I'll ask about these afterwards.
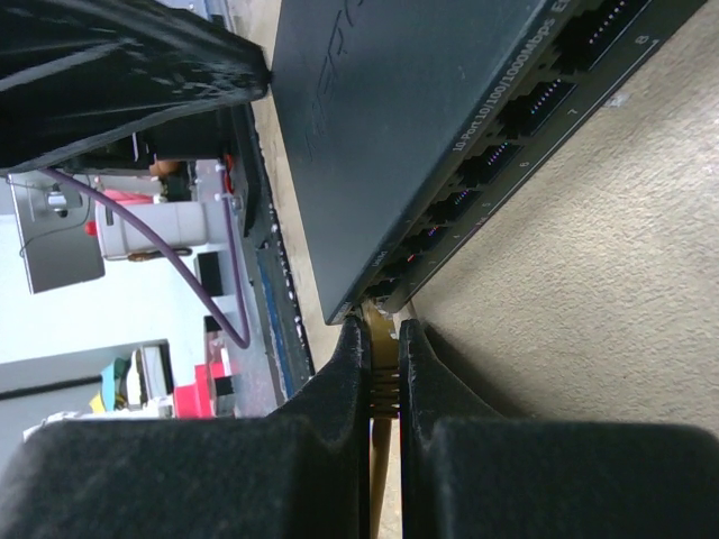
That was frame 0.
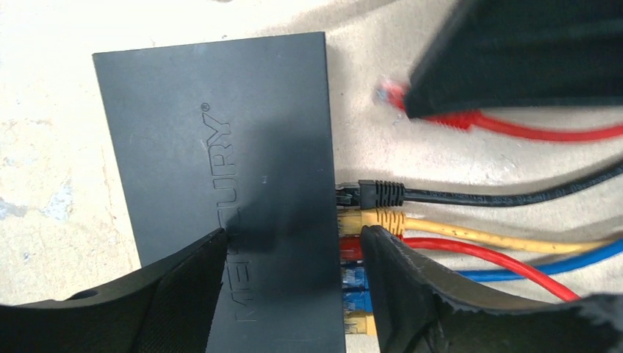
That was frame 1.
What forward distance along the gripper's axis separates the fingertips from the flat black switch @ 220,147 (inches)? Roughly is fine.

1 in.

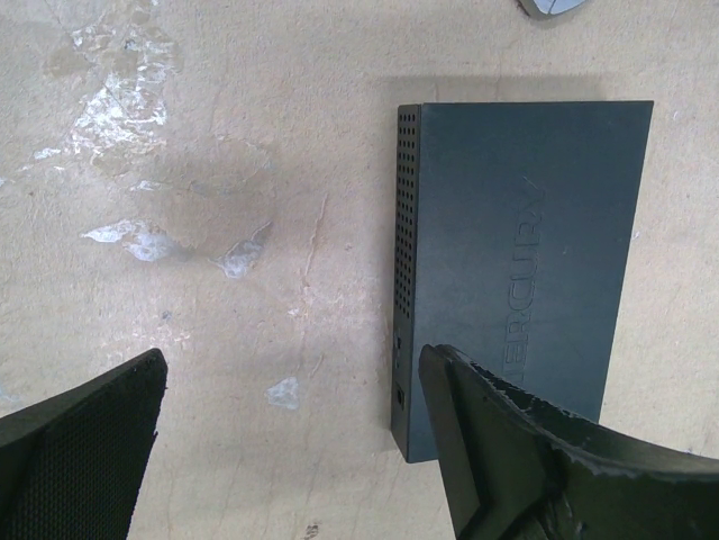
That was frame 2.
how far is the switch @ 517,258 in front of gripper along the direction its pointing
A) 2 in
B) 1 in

A)

